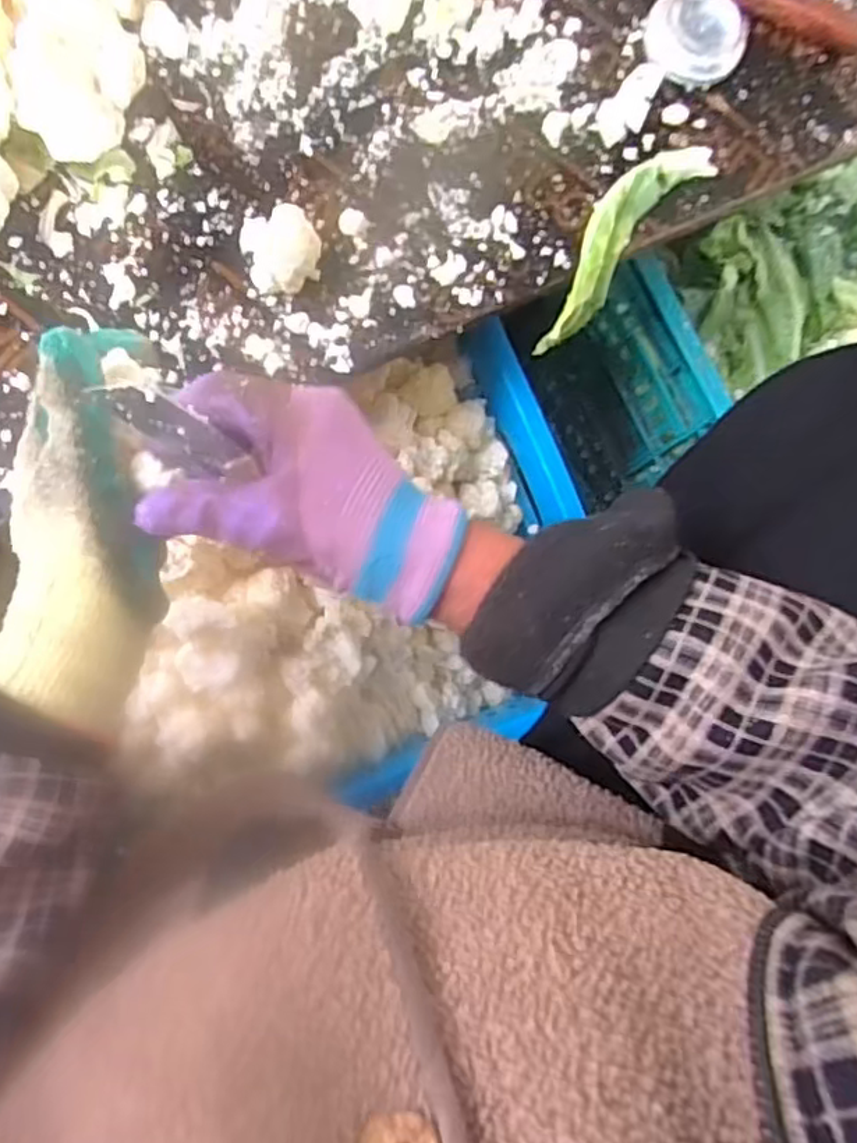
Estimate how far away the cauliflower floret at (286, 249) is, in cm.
45.8
